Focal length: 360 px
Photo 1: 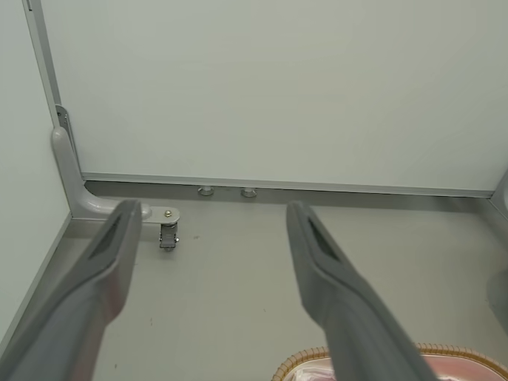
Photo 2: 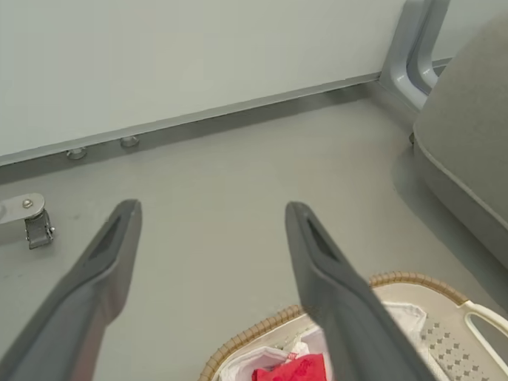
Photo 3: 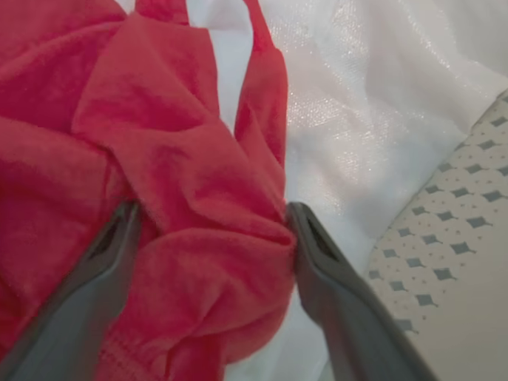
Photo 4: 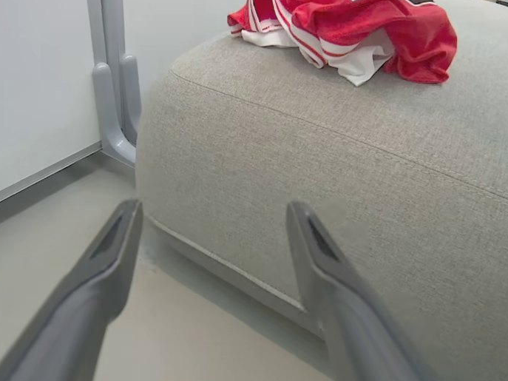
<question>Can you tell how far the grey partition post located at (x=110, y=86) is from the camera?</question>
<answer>~62.9 cm</answer>
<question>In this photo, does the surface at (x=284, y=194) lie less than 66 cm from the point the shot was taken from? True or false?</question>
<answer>True</answer>
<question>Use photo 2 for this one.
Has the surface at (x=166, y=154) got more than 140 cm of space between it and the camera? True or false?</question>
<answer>False</answer>
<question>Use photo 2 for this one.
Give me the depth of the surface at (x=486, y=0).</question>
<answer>~74.7 cm</answer>
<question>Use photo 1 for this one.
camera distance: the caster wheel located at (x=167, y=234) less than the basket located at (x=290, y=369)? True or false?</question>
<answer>False</answer>
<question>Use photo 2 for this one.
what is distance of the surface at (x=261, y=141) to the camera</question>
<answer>~70.3 cm</answer>
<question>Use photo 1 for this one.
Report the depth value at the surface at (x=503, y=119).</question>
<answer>~73.4 cm</answer>
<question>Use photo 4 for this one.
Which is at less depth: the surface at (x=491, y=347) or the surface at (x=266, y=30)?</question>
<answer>The surface at (x=491, y=347)</answer>
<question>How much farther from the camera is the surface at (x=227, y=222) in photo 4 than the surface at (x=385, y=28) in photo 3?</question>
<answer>24.6 cm</answer>
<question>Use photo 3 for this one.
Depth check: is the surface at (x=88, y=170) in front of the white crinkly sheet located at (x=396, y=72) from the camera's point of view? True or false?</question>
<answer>True</answer>
